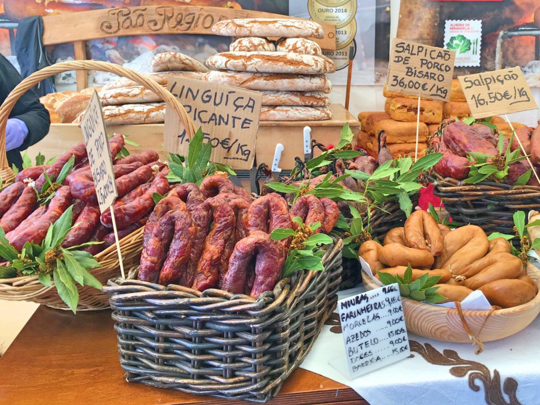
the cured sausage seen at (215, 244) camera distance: 103 centimetres
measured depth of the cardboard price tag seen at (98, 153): 107 centimetres
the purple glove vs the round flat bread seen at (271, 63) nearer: The purple glove
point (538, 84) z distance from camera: 290 centimetres
